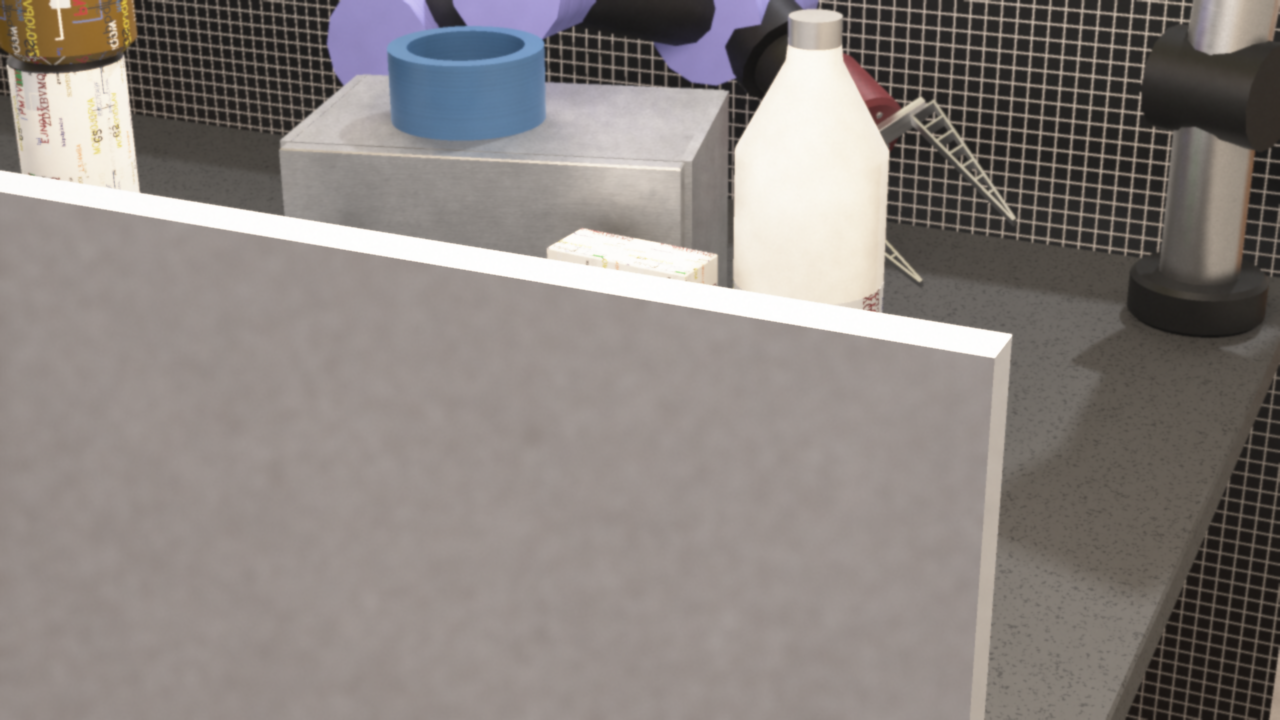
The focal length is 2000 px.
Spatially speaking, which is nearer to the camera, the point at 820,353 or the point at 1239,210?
the point at 820,353

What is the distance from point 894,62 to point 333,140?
0.695 metres

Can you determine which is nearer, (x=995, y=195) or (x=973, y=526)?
(x=973, y=526)

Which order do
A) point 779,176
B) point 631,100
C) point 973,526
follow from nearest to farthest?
point 973,526 → point 779,176 → point 631,100

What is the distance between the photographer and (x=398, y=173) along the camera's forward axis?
1234mm

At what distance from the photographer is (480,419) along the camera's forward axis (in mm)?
715

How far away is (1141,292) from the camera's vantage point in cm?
149.7

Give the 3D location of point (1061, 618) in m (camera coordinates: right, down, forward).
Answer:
(0.236, 0.145, 1.116)

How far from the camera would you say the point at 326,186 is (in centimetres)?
124.7

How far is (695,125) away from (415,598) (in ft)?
1.925

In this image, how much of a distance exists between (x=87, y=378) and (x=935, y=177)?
1149 millimetres

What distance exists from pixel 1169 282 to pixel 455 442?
0.899m

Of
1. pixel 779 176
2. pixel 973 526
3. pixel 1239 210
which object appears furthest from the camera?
pixel 1239 210

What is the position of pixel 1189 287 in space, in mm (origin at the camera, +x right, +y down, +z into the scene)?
(408, -54, 1480)

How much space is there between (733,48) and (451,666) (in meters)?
0.824

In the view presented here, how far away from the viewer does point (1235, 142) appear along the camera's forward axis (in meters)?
1.430

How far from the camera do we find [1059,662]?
1.074 meters

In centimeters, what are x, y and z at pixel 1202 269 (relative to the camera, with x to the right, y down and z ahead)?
(41.7, -6.7, 147.9)

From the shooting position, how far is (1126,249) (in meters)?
1.765

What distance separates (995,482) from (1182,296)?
0.875 meters

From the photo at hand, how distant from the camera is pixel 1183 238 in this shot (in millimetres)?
1477

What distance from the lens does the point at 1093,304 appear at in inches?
60.79

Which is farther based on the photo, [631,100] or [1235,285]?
[1235,285]
